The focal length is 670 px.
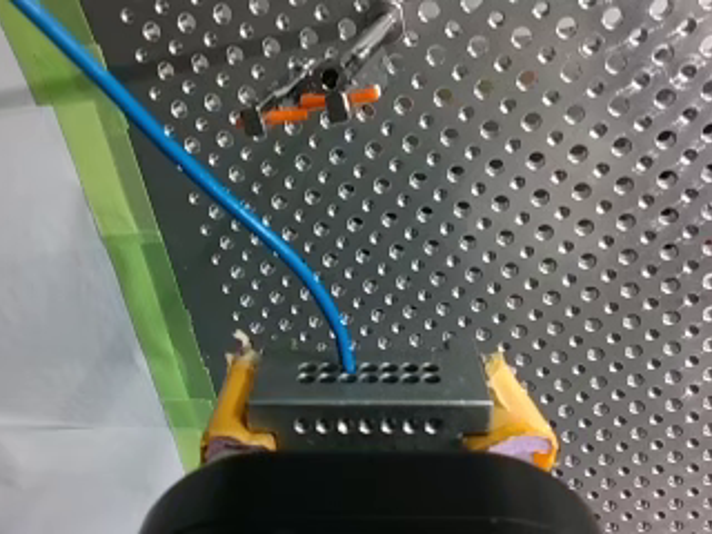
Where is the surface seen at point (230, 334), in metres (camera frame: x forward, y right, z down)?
(0.430, -0.081, 0.044)

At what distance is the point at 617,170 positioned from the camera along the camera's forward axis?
0.335 metres

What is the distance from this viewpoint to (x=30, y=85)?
37.5cm

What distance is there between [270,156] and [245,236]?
0.053 metres

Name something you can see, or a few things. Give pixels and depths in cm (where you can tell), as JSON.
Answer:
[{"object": "orange-clip post", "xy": [325, 94]}, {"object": "black connector", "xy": [370, 386], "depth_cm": 11.6}]

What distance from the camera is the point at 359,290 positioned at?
1.297 ft

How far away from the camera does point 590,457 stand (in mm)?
420

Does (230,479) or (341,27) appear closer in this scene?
(230,479)

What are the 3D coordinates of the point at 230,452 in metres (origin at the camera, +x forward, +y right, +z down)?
(0.114, -0.022, 0.032)

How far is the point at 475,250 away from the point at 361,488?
30.0 centimetres

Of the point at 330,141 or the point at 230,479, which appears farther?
the point at 330,141

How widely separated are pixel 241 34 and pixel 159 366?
0.230 meters

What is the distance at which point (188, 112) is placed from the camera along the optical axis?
364mm

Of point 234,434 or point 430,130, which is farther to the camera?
point 430,130

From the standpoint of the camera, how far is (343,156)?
1.187ft

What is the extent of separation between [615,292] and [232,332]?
231 mm

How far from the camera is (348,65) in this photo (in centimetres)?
21.7

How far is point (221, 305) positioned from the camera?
1.378ft
